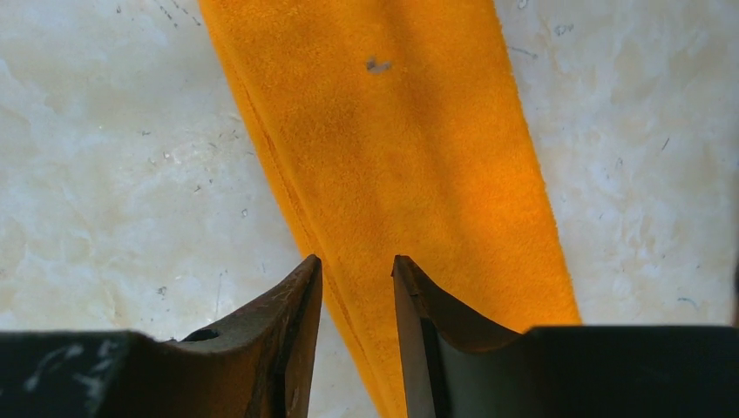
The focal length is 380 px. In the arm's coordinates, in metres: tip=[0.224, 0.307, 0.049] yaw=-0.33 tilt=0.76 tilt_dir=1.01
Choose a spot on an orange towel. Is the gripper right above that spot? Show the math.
Orange towel: at (391, 139)
Going straight down, the gripper lands at: (347, 247)
Offset right in the picture ≈ 0.019 m
Offset up in the picture ≈ 0.050 m
Picture right, in the arm's axes = (cos(yaw), sin(yaw)) = (cos(-0.33), sin(-0.33)) = (0.946, -0.324)
Picture up, in the arm's axes = (-sin(yaw), cos(yaw)) = (0.324, 0.946)
Move = offset right × picture right + offset up × picture up = 0.019 × (0.946, -0.324) + 0.050 × (0.324, 0.946) = (0.034, 0.041) m
New position = tip + move = (0.224, 0.307) + (0.034, 0.041) = (0.258, 0.348) m
Distance to move = √(0.034² + 0.041²) = 0.053 m
Lined up (within 0.02 m)? 0.053 ≥ 0.02, so no
